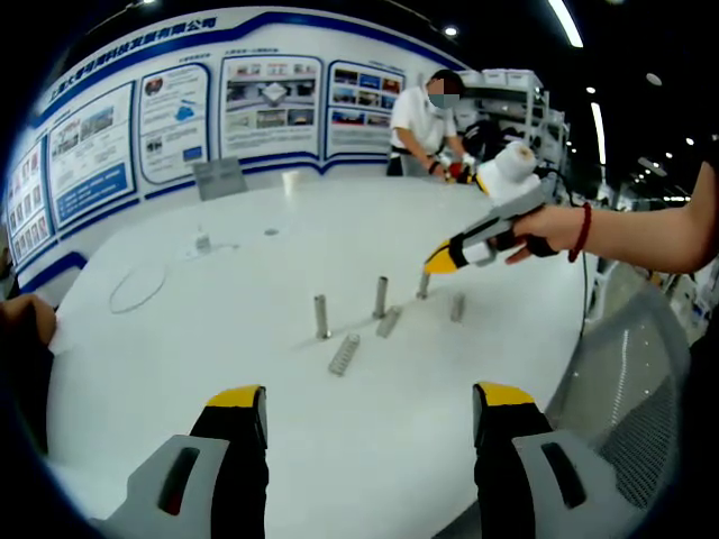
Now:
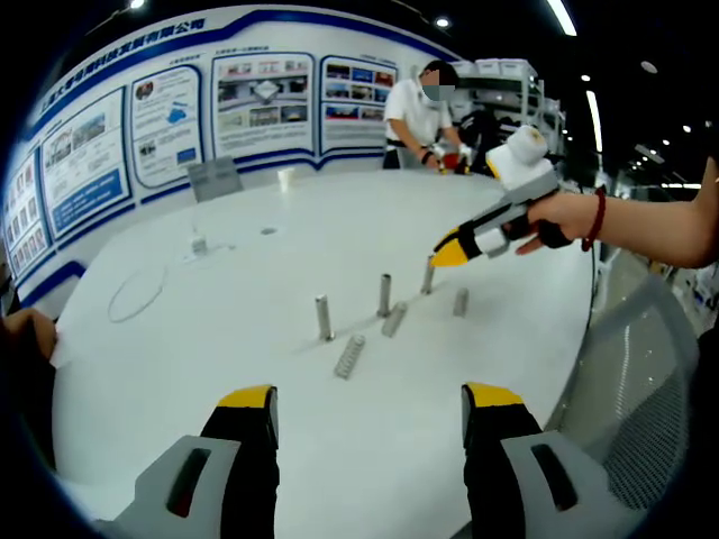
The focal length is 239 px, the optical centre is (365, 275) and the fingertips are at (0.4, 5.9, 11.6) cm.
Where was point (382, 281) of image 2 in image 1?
[379, 283]
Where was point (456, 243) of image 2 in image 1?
[446, 253]
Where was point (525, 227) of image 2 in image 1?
[511, 240]
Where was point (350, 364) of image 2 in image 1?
[345, 362]
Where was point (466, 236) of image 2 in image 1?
[456, 247]
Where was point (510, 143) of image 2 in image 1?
[498, 159]
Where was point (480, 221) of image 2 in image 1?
[469, 234]
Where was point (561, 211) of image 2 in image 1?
[546, 225]
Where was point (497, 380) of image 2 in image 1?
[505, 380]
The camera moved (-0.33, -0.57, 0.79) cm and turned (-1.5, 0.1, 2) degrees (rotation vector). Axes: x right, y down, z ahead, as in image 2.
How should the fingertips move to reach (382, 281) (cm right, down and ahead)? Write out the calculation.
Same point in image 1: (379, 283)
Lens distortion: small
Without the rotation = (379, 283) rotated by (1.5, -0.1, -2) degrees = (379, 276)
Shift in y = 276 - 281 = -5 px, too small to triangulate
Depth by eye ≈ 26.9 cm
Right of the camera = (x - centre x) × depth / focal length = (382 - 365) × 26.9 / 239 = 1.9 cm
Down from the camera = (y - centre y) × depth / focal length = (281 - 275) × 26.9 / 239 = 0.7 cm
From the fingertips = (right, down, depth) - fingertips = (1.9, 0.7, 26.9) - (0.4, 5.9, 11.6) = (1.5, -5.2, 15.3) cm
Is that point where the fingertips would close? no
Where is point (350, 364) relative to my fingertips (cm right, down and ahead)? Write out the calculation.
Same point in image 1: (345, 362)
Lens distortion: small
Without the rotation = (345, 362) rotated by (1.5, -0.1, -2) degrees = (348, 356)
Shift in y = 356 - 364 = -8 px, too small to triangulate
Depth by eye ≈ 23.4 cm
Right of the camera ≈ -1.6 cm
Down from the camera ≈ 9.2 cm
From the fingertips = (right, down, depth) - fingertips = (-1.6, 9.2, 23.4) - (0.4, 5.9, 11.6) = (-2.0, 3.3, 11.8) cm
Is that point where the fingertips would close? no
